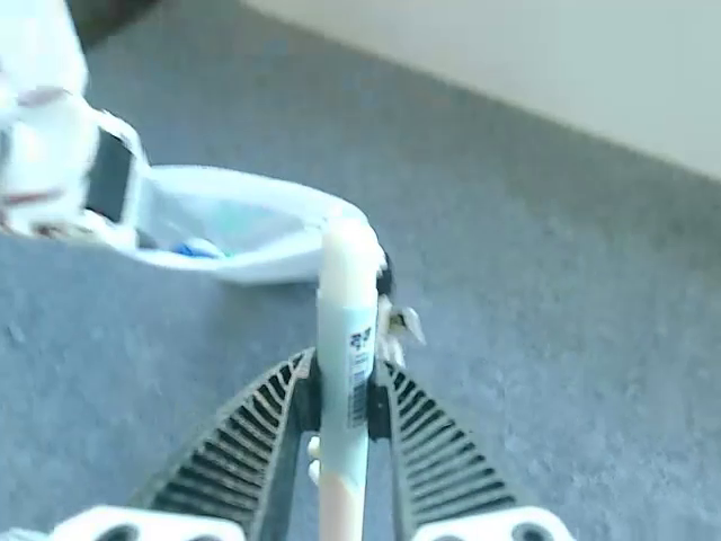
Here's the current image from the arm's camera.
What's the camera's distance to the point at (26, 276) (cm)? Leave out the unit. 44.7
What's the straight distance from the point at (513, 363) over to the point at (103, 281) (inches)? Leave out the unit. 13.7
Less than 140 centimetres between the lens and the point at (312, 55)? yes
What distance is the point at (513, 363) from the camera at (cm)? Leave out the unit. 37.6
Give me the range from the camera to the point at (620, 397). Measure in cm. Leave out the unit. 35.7
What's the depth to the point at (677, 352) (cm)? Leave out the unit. 37.1
